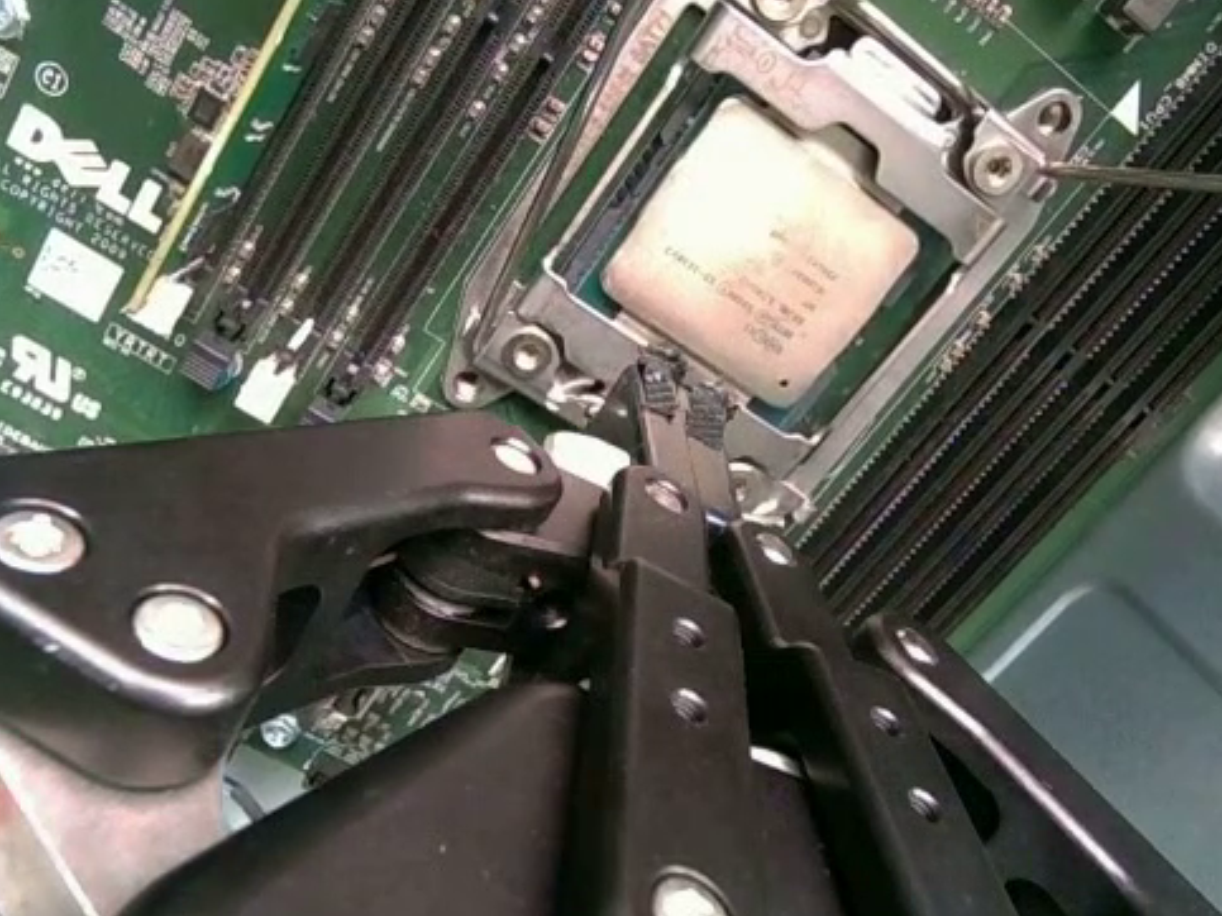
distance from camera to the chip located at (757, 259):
6.6 inches.
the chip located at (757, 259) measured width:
1.6 inches.
